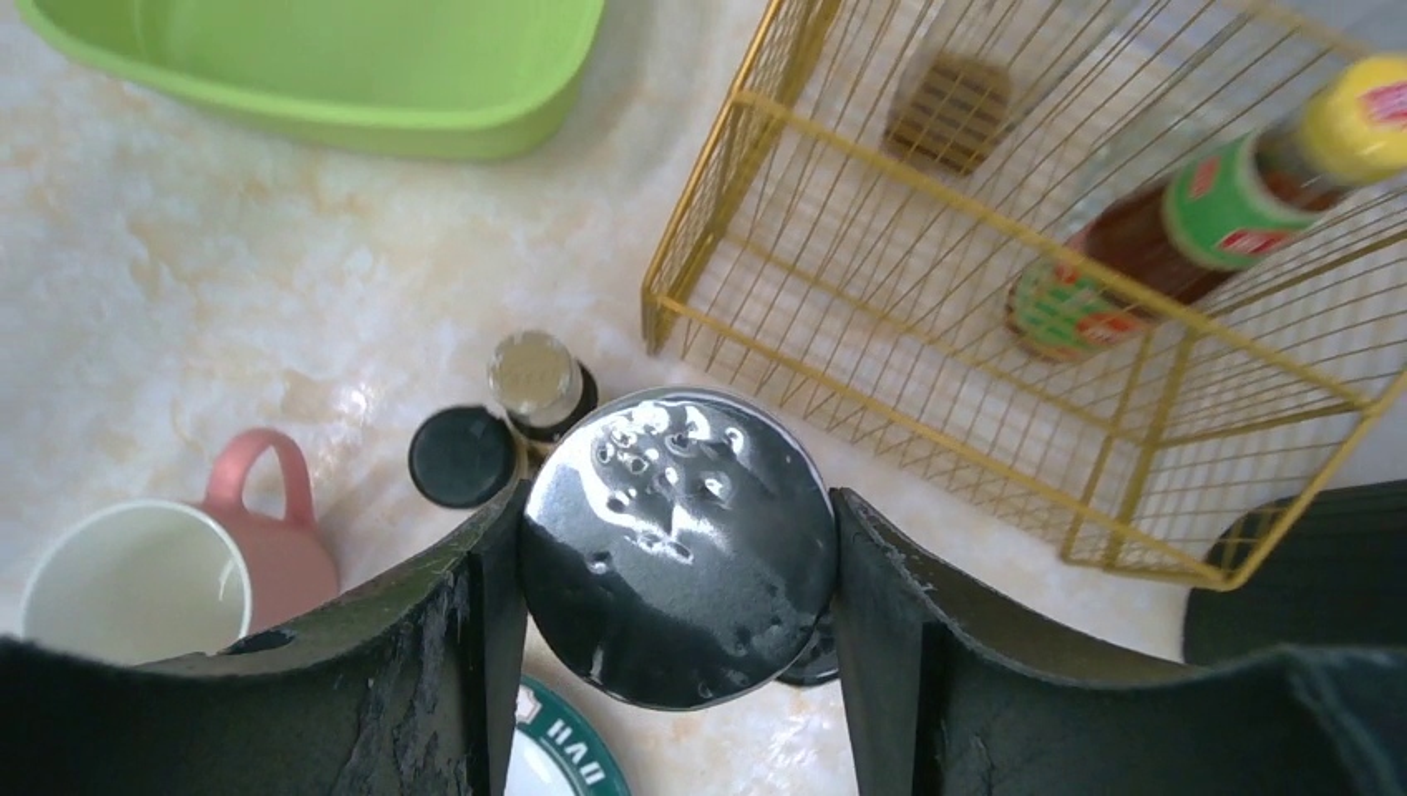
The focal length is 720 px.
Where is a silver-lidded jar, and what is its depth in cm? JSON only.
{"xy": [540, 380], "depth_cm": 23.6}
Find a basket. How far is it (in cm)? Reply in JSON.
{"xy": [842, 257], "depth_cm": 40.9}
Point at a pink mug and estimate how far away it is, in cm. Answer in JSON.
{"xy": [168, 576], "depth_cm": 31.3}
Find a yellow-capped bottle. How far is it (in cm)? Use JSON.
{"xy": [1218, 214], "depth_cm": 23.7}
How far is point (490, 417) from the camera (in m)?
0.281
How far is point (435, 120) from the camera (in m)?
0.325
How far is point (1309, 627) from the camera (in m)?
0.314
